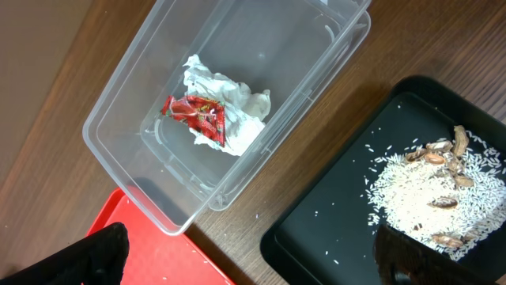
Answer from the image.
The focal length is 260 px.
<question>With respect to the gripper, is the black tray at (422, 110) located on the left or on the right?</question>
<answer>Right</answer>
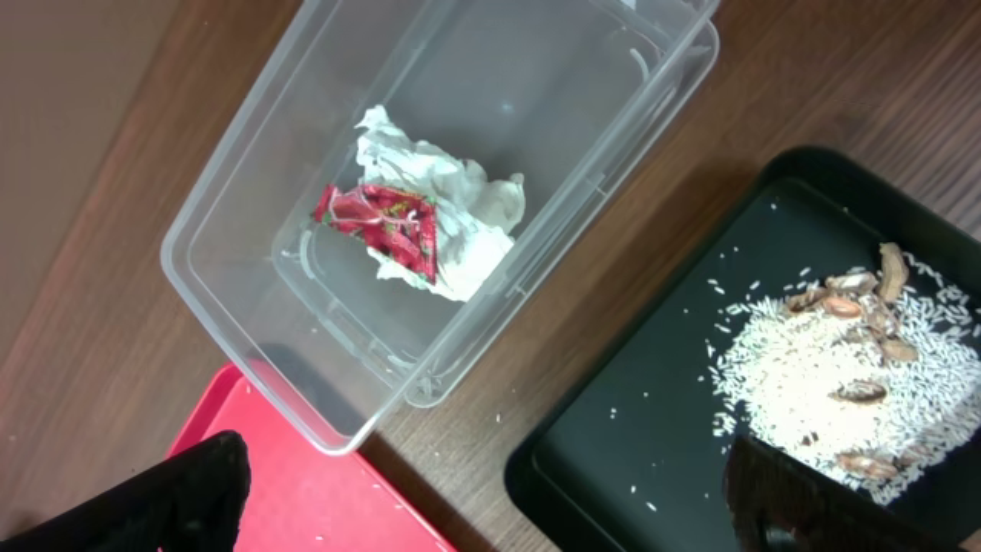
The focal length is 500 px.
<question>With respect to the gripper, is the black tray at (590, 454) located on the left or on the right?</question>
<answer>Right</answer>
